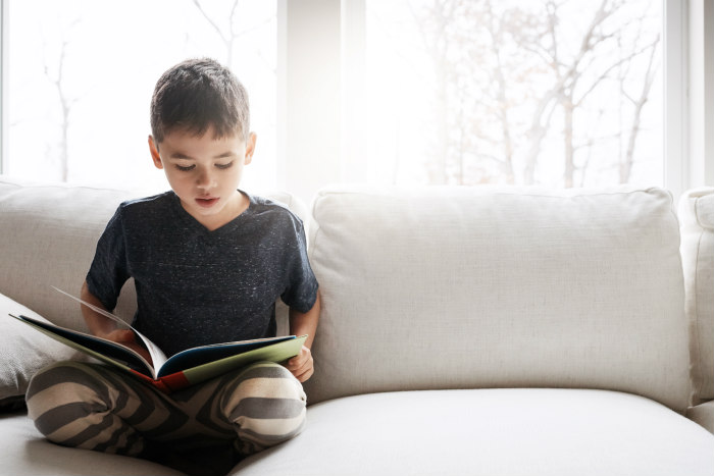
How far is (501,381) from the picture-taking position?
1.20m

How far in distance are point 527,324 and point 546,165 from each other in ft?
3.12

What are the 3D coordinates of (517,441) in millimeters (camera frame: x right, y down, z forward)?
(238, 302, 865)

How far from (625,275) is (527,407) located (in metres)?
0.40

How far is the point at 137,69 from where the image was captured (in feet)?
6.88

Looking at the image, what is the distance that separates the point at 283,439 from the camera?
36.4 inches

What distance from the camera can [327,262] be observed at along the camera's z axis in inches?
49.5

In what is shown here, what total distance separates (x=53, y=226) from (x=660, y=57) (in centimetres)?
191

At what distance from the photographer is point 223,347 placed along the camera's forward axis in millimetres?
820

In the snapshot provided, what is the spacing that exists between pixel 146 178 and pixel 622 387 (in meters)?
1.67

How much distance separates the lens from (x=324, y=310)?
1.22m

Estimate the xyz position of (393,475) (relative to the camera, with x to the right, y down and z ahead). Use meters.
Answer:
(0.05, 0.32, 0.78)

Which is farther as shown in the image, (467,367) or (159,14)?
(159,14)

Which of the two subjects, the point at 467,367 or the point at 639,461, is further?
the point at 467,367

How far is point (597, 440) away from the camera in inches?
34.5

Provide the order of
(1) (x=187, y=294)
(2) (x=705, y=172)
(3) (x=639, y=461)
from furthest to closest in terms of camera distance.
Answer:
(2) (x=705, y=172) → (1) (x=187, y=294) → (3) (x=639, y=461)

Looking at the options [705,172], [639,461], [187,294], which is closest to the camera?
[639,461]

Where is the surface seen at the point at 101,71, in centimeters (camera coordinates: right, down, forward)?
(-92, -60, 211)

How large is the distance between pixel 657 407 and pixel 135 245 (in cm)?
103

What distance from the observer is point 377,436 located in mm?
897

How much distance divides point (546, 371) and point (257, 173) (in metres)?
1.24

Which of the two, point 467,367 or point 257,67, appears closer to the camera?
point 467,367

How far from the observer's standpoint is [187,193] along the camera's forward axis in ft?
3.33
